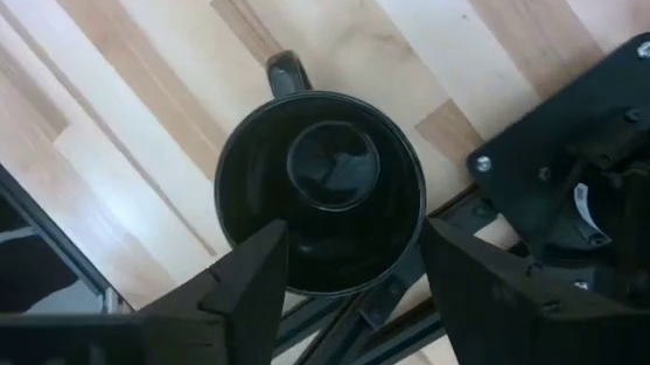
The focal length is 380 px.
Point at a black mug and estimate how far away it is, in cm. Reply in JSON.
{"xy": [319, 169], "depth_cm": 25.9}
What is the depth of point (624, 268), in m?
0.134
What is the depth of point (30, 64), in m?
0.288
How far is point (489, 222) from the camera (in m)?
0.238
